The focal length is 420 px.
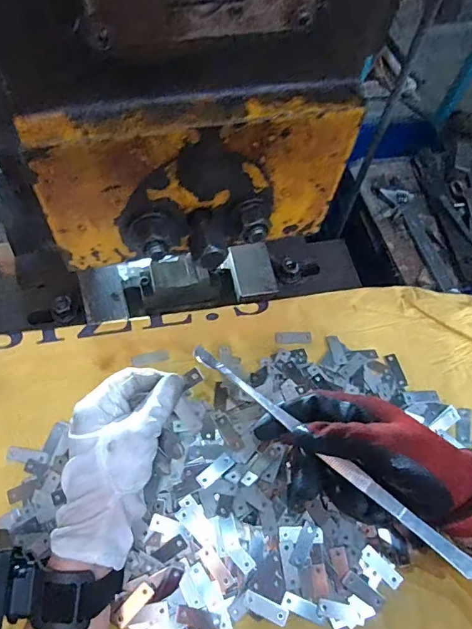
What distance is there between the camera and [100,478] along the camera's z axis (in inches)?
9.77

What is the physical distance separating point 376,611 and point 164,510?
0.592 feet

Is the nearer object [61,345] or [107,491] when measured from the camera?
[107,491]

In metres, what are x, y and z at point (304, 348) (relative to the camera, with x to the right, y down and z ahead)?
(0.067, 0.037, 0.425)

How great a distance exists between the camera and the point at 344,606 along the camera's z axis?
11.73 inches

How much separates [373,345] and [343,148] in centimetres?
22.9

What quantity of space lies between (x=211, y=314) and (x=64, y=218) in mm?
210

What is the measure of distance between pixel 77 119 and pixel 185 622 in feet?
1.07

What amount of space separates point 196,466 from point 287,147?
0.791ft

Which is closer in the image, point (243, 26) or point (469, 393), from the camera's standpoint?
point (243, 26)

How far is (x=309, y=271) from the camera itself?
19.13 inches

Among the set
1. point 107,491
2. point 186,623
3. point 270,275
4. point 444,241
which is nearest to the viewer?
point 107,491

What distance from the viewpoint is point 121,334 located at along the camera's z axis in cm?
40.1

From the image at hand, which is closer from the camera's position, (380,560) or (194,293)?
(380,560)

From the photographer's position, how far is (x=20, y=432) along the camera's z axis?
13.83 inches

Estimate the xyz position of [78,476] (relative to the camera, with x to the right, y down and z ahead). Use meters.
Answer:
(-0.101, 0.105, 0.253)

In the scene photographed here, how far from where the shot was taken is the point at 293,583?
0.30 meters

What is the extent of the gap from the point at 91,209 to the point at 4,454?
23.9 centimetres

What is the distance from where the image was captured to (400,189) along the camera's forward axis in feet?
2.79

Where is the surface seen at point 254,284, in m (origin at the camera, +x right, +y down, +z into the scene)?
(0.018, -0.027, 0.448)

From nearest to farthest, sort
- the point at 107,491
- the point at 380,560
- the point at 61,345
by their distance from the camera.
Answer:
the point at 107,491
the point at 380,560
the point at 61,345

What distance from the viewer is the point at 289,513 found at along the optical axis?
12.79 inches

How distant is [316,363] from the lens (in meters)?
0.41
